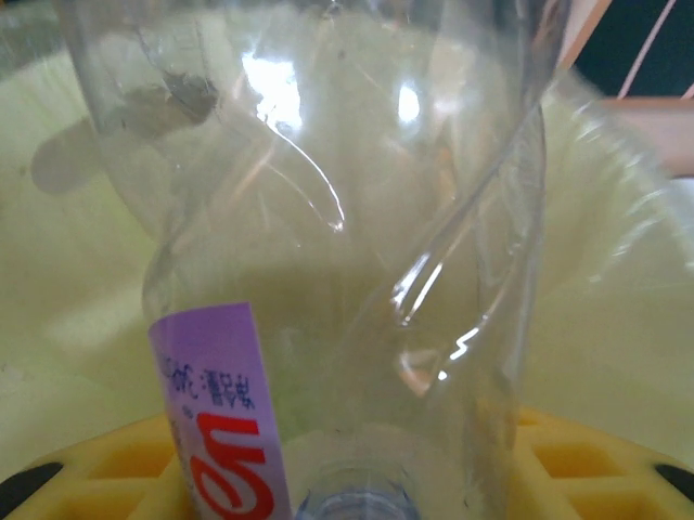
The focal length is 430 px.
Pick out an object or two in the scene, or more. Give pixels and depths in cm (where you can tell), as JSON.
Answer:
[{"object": "clear bottle", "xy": [358, 217]}, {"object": "bin", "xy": [629, 325], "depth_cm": 14.8}]

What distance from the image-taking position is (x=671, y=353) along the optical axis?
5.23 inches

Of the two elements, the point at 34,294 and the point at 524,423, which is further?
the point at 34,294

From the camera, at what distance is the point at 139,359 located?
0.820 ft

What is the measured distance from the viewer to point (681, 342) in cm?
13.1

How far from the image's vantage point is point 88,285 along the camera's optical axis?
21.7cm

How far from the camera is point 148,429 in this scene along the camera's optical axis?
0.07 m

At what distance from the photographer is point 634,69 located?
1.313ft

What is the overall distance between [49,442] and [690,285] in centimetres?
24.5

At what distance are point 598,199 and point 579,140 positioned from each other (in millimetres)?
23

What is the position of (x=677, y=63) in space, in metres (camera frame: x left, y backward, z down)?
(-0.310, -0.397, -0.186)

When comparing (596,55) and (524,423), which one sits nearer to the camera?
(524,423)

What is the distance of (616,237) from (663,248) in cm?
1.7

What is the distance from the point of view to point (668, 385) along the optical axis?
0.13 m

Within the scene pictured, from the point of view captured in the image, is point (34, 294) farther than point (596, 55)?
No

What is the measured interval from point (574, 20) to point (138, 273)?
15.22 inches

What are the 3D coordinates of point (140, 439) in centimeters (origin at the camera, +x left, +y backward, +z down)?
(3.4, -7.2, 3.0)

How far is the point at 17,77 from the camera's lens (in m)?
0.15
